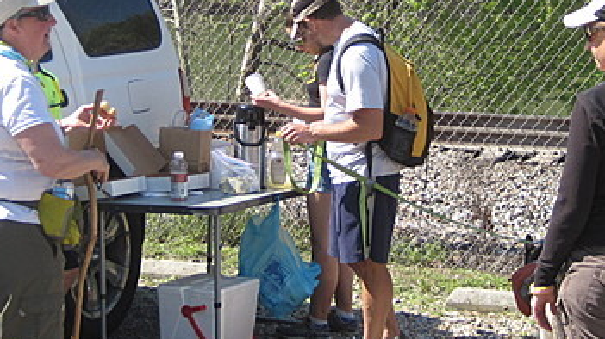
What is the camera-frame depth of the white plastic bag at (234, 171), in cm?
687.1
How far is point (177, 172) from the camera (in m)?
6.48
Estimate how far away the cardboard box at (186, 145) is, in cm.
658.2
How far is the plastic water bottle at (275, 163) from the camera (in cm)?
697.3
